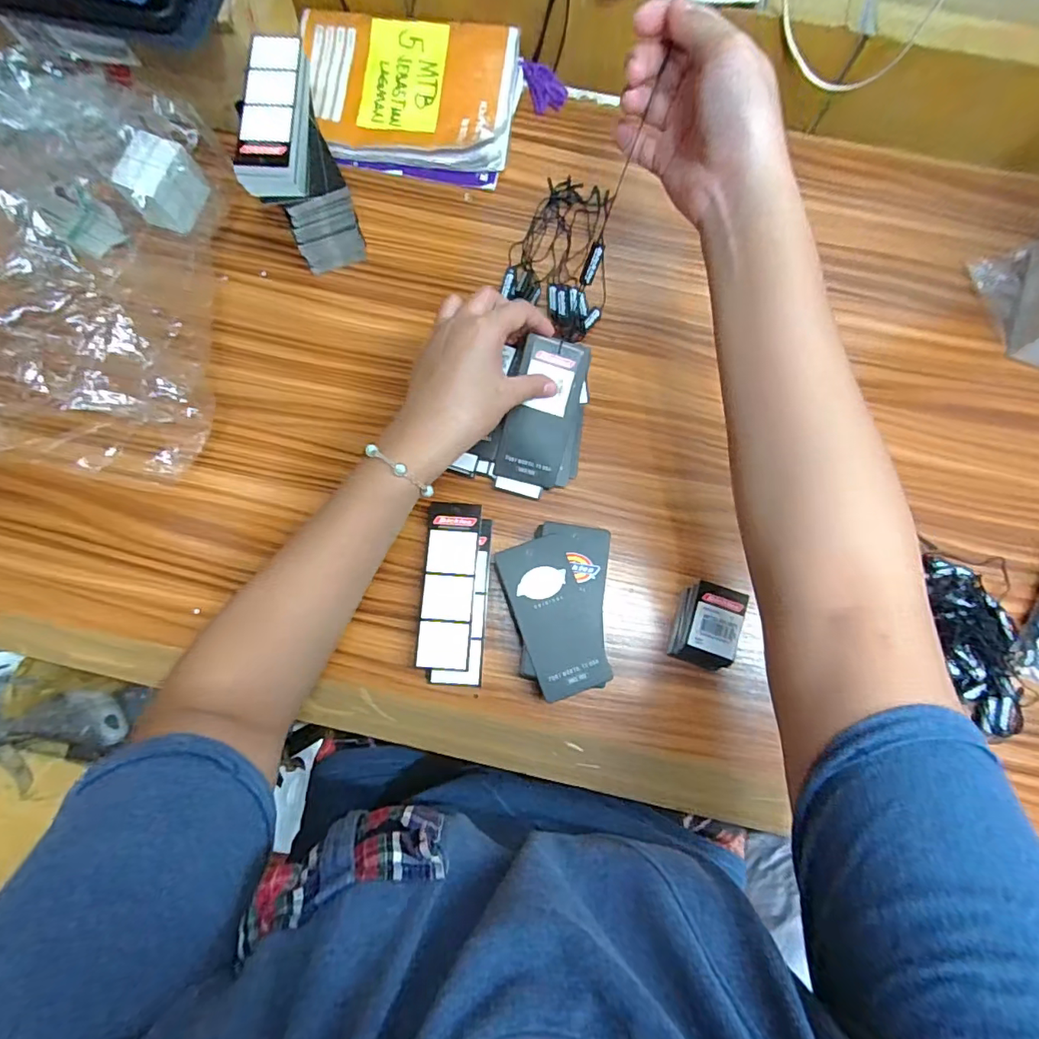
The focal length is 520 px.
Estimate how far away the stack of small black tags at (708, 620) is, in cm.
38.0
